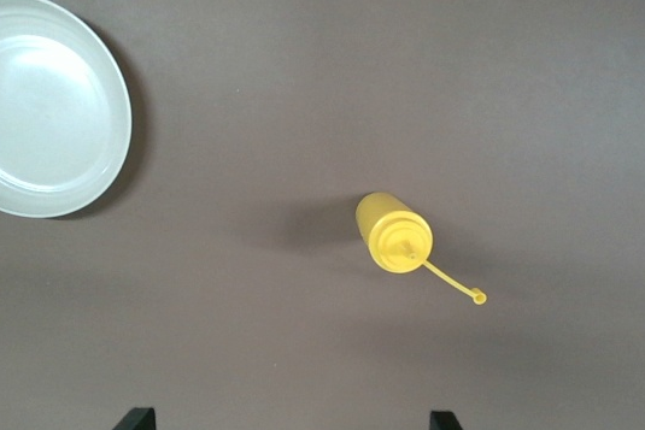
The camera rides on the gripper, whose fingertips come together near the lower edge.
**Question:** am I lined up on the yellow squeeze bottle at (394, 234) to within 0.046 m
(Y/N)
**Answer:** N

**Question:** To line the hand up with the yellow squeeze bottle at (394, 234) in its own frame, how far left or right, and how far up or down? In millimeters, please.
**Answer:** right by 61 mm, then up by 52 mm

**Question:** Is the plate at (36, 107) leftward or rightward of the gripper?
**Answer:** left

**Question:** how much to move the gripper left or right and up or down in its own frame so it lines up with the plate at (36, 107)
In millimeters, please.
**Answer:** left by 265 mm, then up by 164 mm

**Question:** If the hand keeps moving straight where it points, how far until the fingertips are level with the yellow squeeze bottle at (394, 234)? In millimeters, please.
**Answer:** 179 mm

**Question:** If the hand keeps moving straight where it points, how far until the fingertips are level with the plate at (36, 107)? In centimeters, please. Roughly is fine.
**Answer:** 30 cm

